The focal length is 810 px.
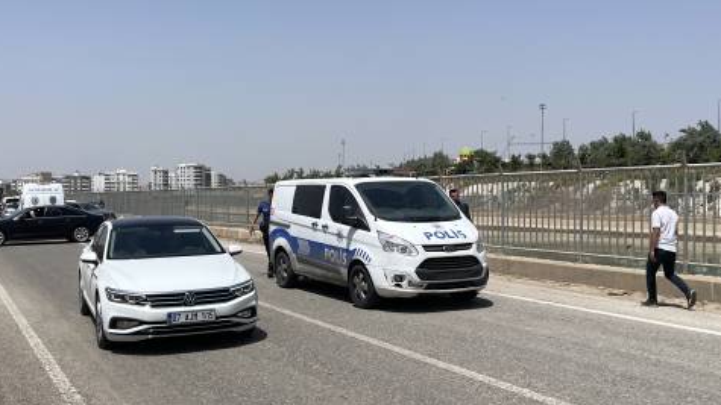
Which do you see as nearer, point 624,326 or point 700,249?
point 624,326

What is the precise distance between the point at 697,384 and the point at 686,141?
76.2 metres

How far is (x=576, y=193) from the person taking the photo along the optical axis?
1451cm

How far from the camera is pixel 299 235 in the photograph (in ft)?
44.7

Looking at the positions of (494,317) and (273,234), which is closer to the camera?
(494,317)

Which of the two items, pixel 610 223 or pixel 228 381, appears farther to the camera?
pixel 610 223

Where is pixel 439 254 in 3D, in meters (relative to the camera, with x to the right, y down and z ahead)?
(1.07, 0.71, 11.16)

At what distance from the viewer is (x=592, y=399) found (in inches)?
254

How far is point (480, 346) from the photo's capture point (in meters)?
8.68

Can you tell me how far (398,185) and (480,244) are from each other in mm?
1664

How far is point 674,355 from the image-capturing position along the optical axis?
321 inches

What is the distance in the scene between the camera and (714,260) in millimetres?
12062

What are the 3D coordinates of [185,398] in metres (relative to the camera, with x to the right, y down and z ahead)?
(-1.47, 1.66, 6.74)

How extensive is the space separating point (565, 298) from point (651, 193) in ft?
6.99

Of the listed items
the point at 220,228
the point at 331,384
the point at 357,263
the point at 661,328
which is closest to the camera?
the point at 331,384

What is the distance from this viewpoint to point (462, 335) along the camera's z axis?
30.7 feet

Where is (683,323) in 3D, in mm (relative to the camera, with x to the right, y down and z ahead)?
(3912, 1479, 10108)

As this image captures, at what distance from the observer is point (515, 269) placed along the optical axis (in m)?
15.9

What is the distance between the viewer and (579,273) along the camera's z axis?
14192mm

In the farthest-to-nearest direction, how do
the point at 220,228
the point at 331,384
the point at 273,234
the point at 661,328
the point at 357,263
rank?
the point at 220,228
the point at 273,234
the point at 357,263
the point at 661,328
the point at 331,384

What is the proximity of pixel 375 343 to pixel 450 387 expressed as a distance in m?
2.13

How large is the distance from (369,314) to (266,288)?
3.53 m

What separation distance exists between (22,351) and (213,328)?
2345 mm
